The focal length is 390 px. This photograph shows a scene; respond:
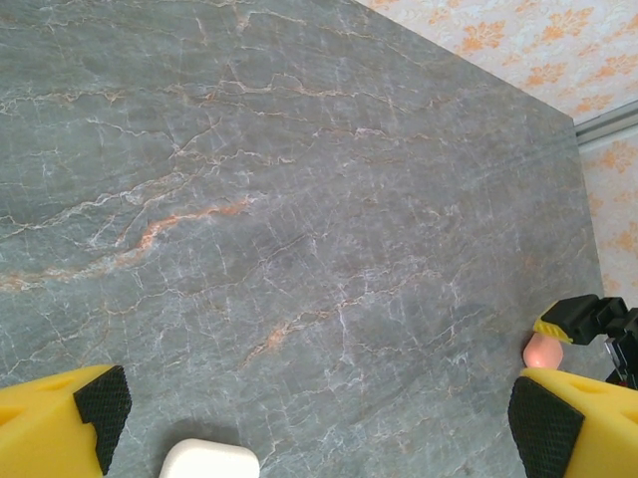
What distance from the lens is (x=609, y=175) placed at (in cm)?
65.8

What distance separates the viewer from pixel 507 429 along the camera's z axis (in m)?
0.408

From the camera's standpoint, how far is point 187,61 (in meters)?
0.293

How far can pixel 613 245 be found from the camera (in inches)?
25.29

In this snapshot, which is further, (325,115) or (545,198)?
(545,198)

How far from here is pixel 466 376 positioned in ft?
1.275

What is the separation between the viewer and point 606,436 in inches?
2.47

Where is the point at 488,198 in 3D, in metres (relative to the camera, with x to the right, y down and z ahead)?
(0.211, -0.050, 0.472)

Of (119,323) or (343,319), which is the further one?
(343,319)

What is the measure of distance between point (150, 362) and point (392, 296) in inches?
8.24

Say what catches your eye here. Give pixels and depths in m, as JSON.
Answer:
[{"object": "white charging case", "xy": [209, 460], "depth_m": 0.230}]

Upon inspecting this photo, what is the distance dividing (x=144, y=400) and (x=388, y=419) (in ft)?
0.646

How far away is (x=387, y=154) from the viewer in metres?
0.390

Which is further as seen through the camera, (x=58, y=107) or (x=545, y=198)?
(x=545, y=198)

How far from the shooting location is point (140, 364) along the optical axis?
23.6cm

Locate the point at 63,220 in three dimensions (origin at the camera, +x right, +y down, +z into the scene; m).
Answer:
(-0.148, -0.011, 0.230)

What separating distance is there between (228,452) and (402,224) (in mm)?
247

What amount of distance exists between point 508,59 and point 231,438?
54.4 cm
